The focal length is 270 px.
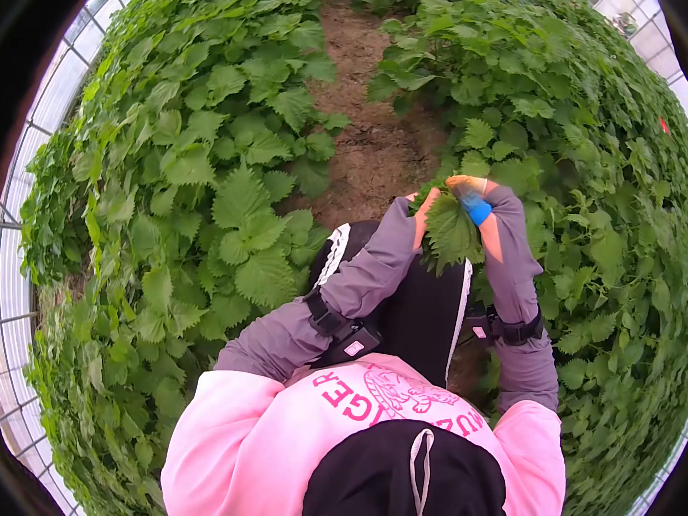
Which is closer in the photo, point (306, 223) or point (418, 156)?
point (306, 223)

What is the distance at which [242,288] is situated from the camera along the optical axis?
394mm

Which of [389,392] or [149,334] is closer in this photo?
[389,392]

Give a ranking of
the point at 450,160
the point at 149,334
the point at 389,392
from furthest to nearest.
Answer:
the point at 450,160 > the point at 149,334 > the point at 389,392

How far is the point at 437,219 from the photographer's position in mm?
278

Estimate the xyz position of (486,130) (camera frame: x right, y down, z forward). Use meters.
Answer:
(0.325, -0.289, 0.488)

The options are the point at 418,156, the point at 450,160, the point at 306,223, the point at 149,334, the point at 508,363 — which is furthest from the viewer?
the point at 418,156

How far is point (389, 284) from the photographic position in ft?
0.916

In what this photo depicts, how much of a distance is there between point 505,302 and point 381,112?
2.707 ft

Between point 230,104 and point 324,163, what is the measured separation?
30.2cm

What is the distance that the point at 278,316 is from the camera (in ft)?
1.035

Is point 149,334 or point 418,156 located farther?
point 418,156

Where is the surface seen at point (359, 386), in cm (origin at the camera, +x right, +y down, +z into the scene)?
(1.6, 12.8, 24.2)

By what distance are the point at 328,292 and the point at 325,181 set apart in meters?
0.416

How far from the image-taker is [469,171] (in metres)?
0.519

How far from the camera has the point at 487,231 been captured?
254 mm

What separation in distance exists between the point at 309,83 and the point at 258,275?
782 millimetres

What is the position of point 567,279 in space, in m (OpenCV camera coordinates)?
(0.397, 0.040, 0.344)

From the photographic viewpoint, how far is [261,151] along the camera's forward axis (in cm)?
44.5

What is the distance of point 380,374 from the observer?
30.7cm

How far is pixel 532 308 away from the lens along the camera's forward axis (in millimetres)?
252

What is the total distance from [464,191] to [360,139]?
2.301 feet

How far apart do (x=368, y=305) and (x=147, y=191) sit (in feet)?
1.705
